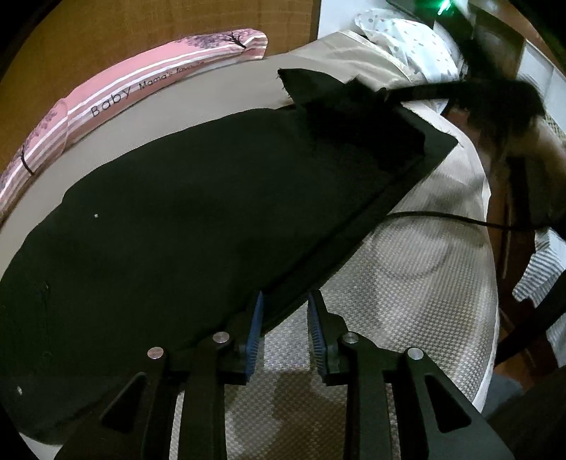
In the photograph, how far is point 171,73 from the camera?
32.3 cm

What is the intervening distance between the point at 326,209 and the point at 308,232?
0.03 meters

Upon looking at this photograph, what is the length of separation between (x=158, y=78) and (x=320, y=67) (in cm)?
39.0

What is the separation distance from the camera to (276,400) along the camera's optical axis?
10.1 cm

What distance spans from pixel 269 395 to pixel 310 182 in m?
0.15

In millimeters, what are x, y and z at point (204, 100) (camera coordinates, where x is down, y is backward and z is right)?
(-231, -291, -132)

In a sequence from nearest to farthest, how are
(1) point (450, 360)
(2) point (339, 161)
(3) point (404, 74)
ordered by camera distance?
(1) point (450, 360) < (2) point (339, 161) < (3) point (404, 74)

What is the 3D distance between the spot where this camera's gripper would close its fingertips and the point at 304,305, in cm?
1.5

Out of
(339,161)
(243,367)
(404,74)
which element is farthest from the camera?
(404,74)

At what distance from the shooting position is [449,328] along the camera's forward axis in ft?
0.39

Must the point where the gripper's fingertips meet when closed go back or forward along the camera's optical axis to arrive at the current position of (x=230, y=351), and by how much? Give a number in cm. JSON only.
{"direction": "back", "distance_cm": 6.0}

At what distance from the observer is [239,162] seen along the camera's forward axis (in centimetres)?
17.7

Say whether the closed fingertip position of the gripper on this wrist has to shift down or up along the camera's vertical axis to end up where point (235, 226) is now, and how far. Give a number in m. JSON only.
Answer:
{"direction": "up", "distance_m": 0.044}

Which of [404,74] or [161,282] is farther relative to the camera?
[404,74]

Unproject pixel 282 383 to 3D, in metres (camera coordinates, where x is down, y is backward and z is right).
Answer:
(0.083, -0.107, -0.001)

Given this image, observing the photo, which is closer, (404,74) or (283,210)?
(283,210)

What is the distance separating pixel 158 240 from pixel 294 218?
0.330 ft

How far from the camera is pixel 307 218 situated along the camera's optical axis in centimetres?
15.3

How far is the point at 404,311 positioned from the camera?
12.9 centimetres

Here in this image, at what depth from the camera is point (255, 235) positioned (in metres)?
0.14

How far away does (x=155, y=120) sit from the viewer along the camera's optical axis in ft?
0.86

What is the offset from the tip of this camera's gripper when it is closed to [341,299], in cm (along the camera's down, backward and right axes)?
(0.4, -0.4, 3.7)

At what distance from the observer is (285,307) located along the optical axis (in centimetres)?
12.7

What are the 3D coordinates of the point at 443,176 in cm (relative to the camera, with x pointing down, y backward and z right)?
(-7.8, -20.8, 19.6)

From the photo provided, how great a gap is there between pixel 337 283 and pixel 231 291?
68 mm

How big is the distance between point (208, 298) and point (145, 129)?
289mm

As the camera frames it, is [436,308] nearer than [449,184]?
Yes
